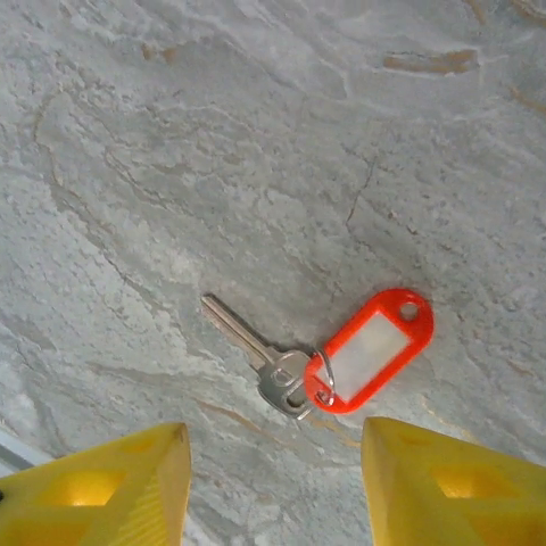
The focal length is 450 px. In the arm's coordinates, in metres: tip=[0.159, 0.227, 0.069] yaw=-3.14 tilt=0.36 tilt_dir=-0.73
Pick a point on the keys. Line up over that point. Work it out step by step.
Keys: pixel (372, 347)
Where the gripper would land: (318, 352)
Error right in the picture ≈ 0.017 m
Error up in the picture ≈ 0.002 m
Picture right, in the arm's axes = (cos(yaw), sin(yaw)) = (cos(-3.14), sin(-3.14)) = (-1.000, -0.002)
Picture up, in the arm's axes = (-sin(yaw), cos(yaw)) = (0.002, -1.000)
Move = error right × picture right + error up × picture up = 0.017 × (-1.000, -0.002) + 0.002 × (0.002, -1.000) = (-0.017, -0.002) m
Goal = tip + move = (0.159, 0.227) + (-0.017, -0.002) = (0.142, 0.225) m
Distance to move = √((-0.017)² + (-0.002)²) = 0.017 m
Lined up already (within 0.02 m)? 0.017 < 0.02, so yes
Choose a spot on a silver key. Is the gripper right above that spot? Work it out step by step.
Silver key: pixel (253, 347)
Where the gripper would land: (318, 352)
Error right in the picture ≈ -0.023 m
Error up in the picture ≈ -0.002 m
Picture right, in the arm's axes = (cos(yaw), sin(yaw)) = (cos(-3.14), sin(-3.14)) = (-1.000, -0.002)
Picture up, in the arm's axes = (-sin(yaw), cos(yaw)) = (0.002, -1.000)
Move = error right × picture right + error up × picture up = -0.023 × (-1.000, -0.002) + (-0.002) × (0.002, -1.000) = (0.023, 0.002) m
Goal = tip + move = (0.159, 0.227) + (0.023, 0.002) = (0.182, 0.229) m
Distance to move = √(0.023² + 0.002²) = 0.023 m
Lined up (within 0.02 m)? 0.023 ≥ 0.02, so no
